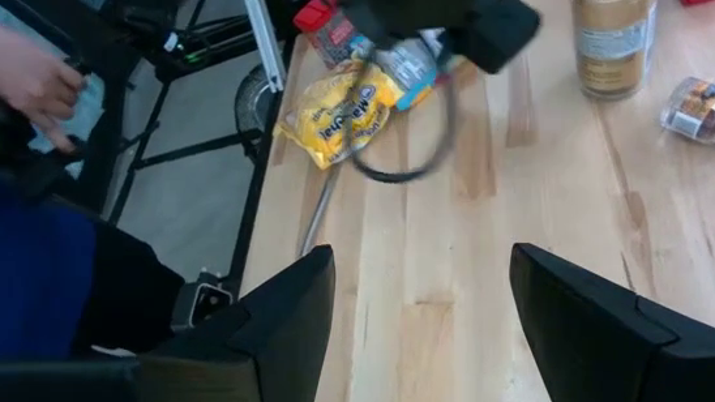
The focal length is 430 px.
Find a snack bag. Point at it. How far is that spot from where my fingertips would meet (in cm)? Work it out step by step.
Where the fingertips would meet: pixel (433, 268), depth: about 10.9 cm
Snack bag: pixel (311, 125), depth: about 45.8 cm
Ahead = object depth - fingertip depth = 45.8 - 10.9 = 34.9 cm
Right of the fingertips: about -9.8 cm
Down from the fingertips: about -9.4 cm
Total distance = sqrt(ahead^2 + right^2 + down^2) = sqrt(34.9^2 + (-9.8)^2 + (-9.4)^2) = 37.4 cm
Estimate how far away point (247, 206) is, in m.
0.504
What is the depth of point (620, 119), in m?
0.368
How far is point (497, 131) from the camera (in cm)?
41.4
